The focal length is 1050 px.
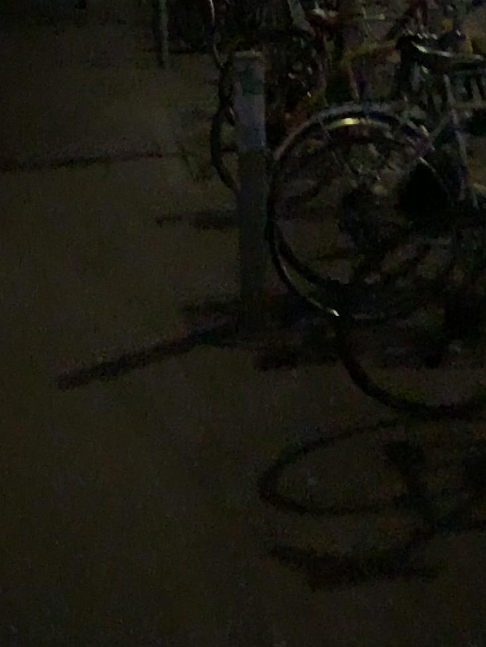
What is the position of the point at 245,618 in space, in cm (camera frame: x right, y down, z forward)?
(0, 61, 224)

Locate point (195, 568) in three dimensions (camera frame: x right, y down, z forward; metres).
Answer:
(-0.11, 0.55, 2.39)

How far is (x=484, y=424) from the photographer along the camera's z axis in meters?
3.04

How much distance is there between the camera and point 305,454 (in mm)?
2885

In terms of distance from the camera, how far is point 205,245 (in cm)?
455

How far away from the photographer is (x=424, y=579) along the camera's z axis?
2373 mm

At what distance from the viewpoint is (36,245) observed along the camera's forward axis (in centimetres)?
450

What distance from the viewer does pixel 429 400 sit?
10.4ft

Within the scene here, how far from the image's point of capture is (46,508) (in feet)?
8.55

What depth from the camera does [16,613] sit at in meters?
2.23

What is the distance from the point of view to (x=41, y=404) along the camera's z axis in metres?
3.13
